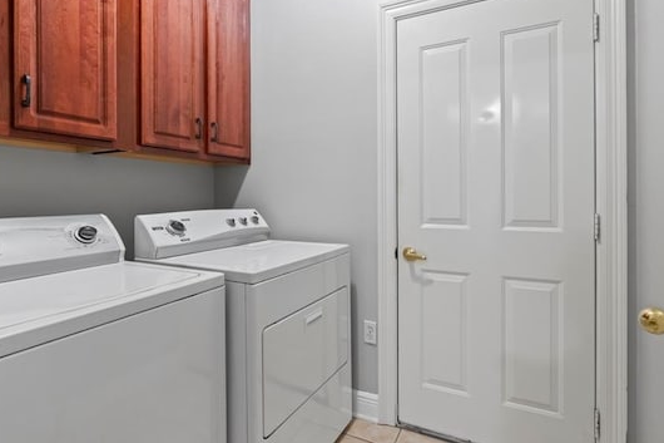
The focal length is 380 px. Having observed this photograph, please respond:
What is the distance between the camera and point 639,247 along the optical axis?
145 centimetres

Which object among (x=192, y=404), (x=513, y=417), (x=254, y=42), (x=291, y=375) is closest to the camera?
(x=192, y=404)

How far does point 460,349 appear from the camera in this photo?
180 cm

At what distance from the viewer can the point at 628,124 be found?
4.80ft

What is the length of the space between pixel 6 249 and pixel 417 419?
184cm

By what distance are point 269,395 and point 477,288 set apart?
3.34ft

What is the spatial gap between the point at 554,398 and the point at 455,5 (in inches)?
69.7

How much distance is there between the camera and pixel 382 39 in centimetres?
185

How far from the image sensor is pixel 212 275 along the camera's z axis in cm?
122

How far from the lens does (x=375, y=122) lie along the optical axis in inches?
75.4

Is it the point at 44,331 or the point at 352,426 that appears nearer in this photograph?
the point at 44,331

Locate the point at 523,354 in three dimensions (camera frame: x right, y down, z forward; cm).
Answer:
(83, 57, 168)

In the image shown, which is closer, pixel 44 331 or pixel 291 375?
pixel 44 331

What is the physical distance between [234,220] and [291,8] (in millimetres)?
1234

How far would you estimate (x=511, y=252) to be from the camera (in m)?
1.68

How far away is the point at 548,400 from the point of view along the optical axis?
5.41 ft

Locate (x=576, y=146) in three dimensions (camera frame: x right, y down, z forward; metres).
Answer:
(0.99, -0.31, 1.54)

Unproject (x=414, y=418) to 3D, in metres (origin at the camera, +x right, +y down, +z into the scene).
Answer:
(0.40, 0.97, 1.91)

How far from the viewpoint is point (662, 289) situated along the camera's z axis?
4.24 feet

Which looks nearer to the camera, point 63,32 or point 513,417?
point 63,32

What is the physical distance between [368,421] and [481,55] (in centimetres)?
184

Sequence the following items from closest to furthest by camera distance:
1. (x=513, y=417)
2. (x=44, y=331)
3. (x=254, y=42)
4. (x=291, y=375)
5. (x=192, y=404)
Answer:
1. (x=44, y=331)
2. (x=192, y=404)
3. (x=291, y=375)
4. (x=513, y=417)
5. (x=254, y=42)

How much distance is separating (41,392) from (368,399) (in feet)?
5.10
